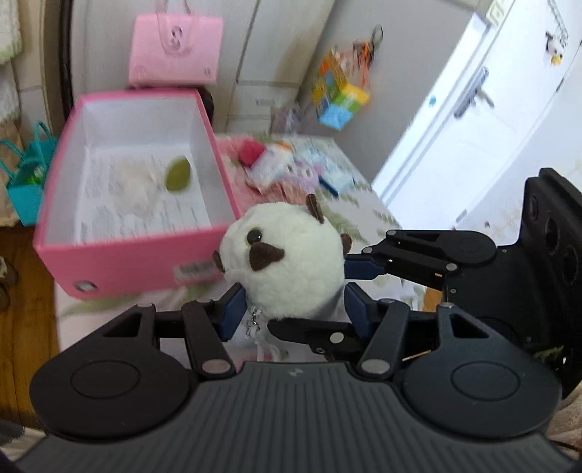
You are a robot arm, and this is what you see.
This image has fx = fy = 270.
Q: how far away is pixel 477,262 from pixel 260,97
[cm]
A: Approximately 122.8 centimeters.
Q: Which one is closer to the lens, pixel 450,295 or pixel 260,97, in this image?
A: Pixel 450,295.
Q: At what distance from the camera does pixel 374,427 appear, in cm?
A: Approximately 4.0 centimeters.
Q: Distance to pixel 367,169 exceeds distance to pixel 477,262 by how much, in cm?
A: Approximately 80.6 centimeters.
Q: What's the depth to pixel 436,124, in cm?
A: Approximately 78.4 centimeters.
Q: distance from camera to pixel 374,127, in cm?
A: Approximately 88.8 centimeters.
